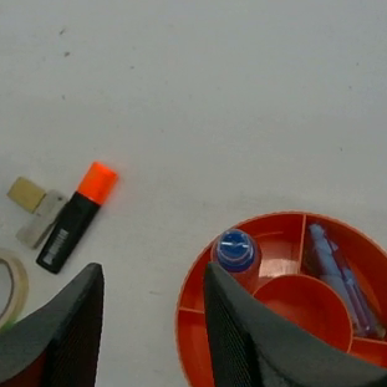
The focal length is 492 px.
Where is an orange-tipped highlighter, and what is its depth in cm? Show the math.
Pixel: (71, 217)
Edges: (43, 267), (108, 167)
Size in the image = sqrt((108 - 43)^2 + (267 - 167)^2) = 119 px
Physical size ≈ 10.5 cm
Depth = focal length * physical size / size in the image = 492 * 10.5 / 119 = 43.4 cm
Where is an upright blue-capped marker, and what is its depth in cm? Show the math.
Pixel: (235, 252)
Edges: (215, 250), (257, 250)
Size in the image = 257 - 215 = 42 px
Physical size ≈ 2.4 cm
Depth = focal length * physical size / size in the image = 492 * 2.4 / 42 = 28.1 cm
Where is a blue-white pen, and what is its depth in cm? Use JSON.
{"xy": [335, 285], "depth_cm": 30.9}
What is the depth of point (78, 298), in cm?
10.8
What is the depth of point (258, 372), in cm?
7.0
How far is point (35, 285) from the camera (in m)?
0.438
